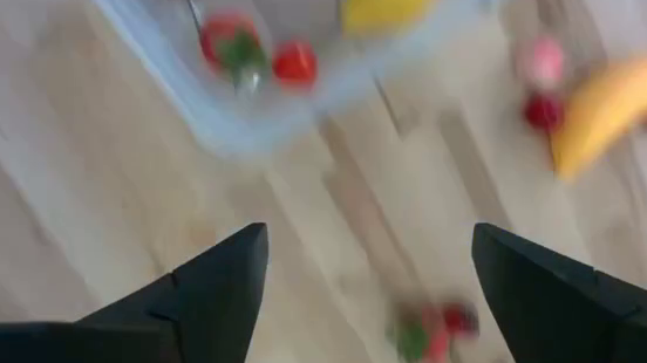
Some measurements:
Ignoring left-right and up-down, how far ahead of the fingers along the tool axis is the small red cherry-like fruit at 543,110? [centimetres]
=> 14.7 cm
State whether the small red cherry-like fruit at 543,110 appears left or right of the gripper.
=> Right
